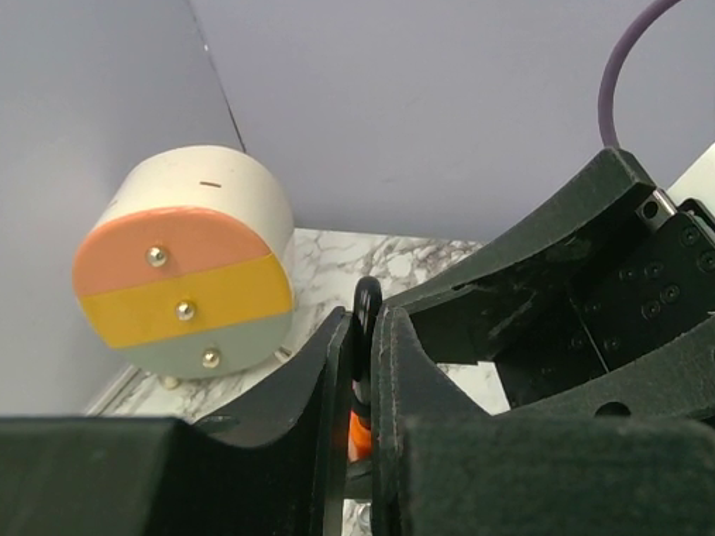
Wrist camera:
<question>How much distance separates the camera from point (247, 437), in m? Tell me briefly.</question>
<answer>The distance between the lens and point (247, 437) is 0.067 metres.</answer>
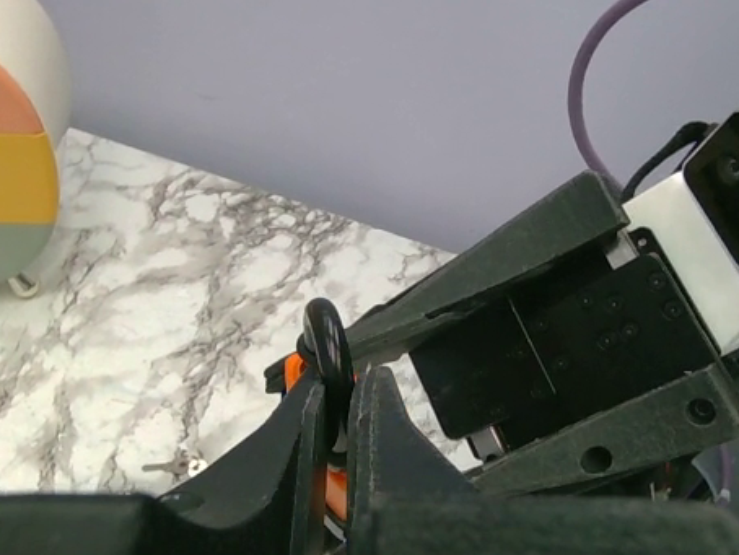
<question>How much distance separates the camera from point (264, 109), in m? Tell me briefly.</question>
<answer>The distance between the lens and point (264, 109) is 0.790 metres.</answer>
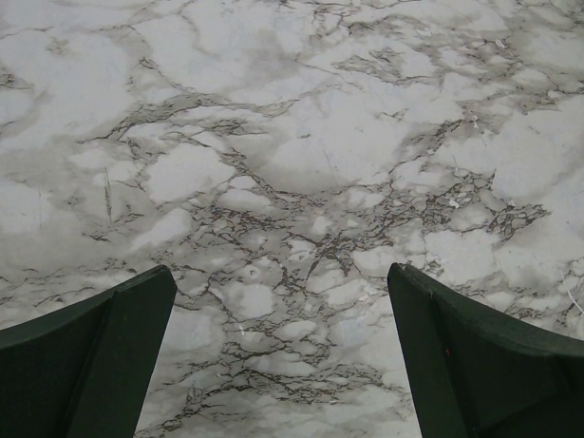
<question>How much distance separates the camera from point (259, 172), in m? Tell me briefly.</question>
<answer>The distance between the lens and point (259, 172) is 0.264 metres.</answer>
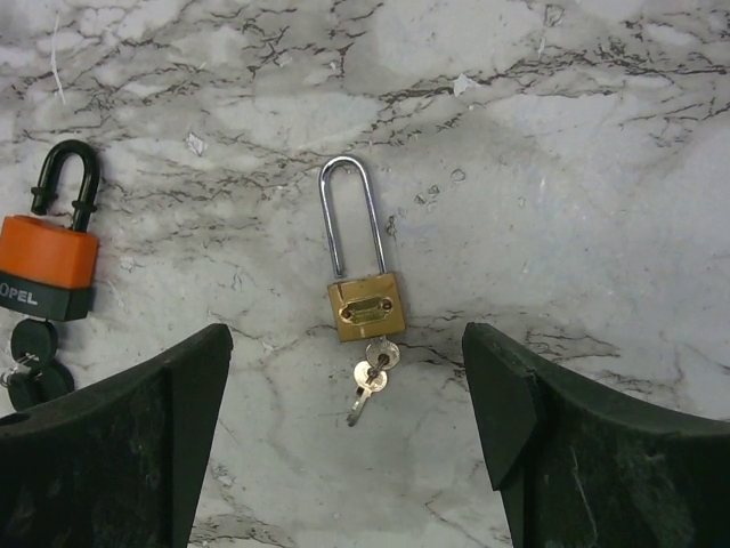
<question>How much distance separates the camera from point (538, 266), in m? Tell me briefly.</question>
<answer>The distance between the lens and point (538, 266) is 0.190 metres.</answer>
